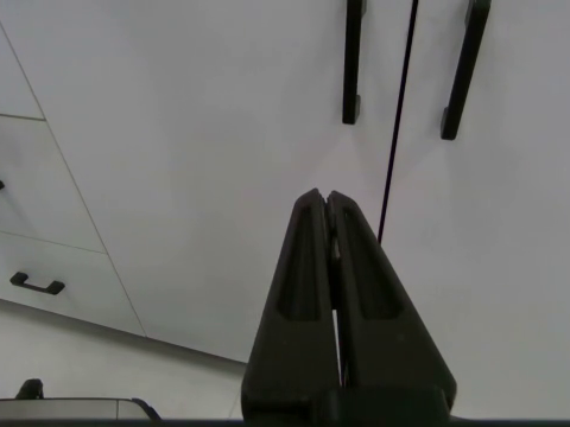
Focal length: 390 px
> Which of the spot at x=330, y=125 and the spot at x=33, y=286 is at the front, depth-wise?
the spot at x=330, y=125
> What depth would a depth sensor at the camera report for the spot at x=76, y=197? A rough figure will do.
approximately 20 in
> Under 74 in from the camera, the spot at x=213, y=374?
yes
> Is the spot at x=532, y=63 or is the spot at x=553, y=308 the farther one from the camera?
the spot at x=553, y=308
